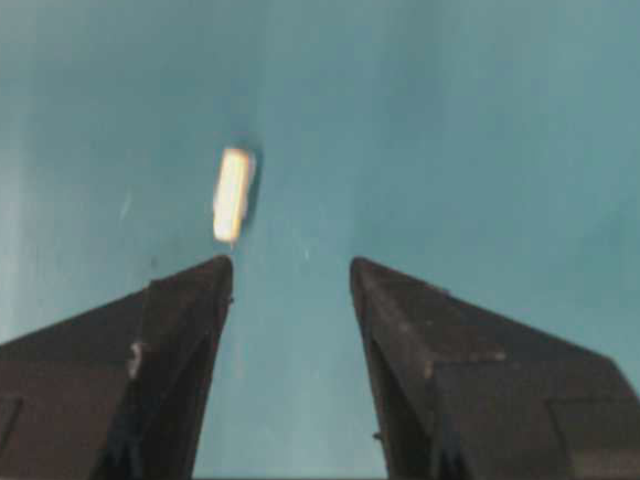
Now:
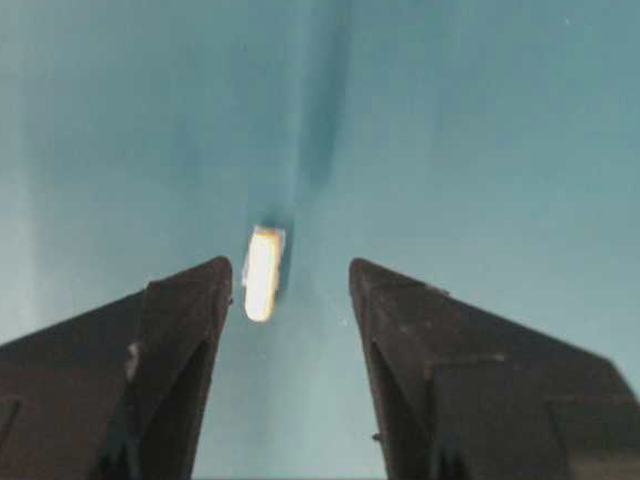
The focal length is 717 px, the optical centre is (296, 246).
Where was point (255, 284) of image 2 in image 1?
[223, 203]
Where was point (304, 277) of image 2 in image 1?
[271, 206]
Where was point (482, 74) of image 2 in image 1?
[437, 19]
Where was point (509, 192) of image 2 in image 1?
[465, 130]
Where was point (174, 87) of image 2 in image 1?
[163, 21]
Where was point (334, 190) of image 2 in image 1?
[302, 121]
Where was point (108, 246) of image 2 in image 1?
[91, 166]
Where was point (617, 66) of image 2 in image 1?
[560, 16]
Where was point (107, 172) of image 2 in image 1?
[97, 96]
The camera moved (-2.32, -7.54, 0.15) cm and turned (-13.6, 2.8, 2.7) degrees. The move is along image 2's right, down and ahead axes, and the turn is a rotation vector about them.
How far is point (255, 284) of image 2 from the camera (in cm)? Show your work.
Match in image 1: (223, 203)
Lens distortion: small
Without the rotation = (223, 203) rotated by (13.6, -2.8, -2.7) degrees = (177, 30)
Disparity in y = 30 − 284 = -254 px
Pixels from centre = 30 − 246 = -216 px
Depth = (focal length × move down − pixels from centre × move ahead) / disparity = (717 × (-7.54) − (-216) × 0.15) / (-254) = (-5406.18 − (-32.4)) / (-254) = -5373.78 / (-254) = 21.2 cm
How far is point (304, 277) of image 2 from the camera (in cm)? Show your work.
Match in image 1: (271, 206)
Lens distortion: small
Without the rotation = (271, 206) rotated by (13.6, -2.8, -2.7) degrees = (228, 31)
Disparity in y = 31 − 277 = -246 px
Pixels from centre = 31 − 246 = -215 px
Depth = (focal length × move down − pixels from centre × move ahead) / disparity = (717 × (-7.54) − (-215) × 0.15) / (-246) = (-5406.18 − (-32.25)) / (-246) = -5373.93 / (-246) = 21.8 cm
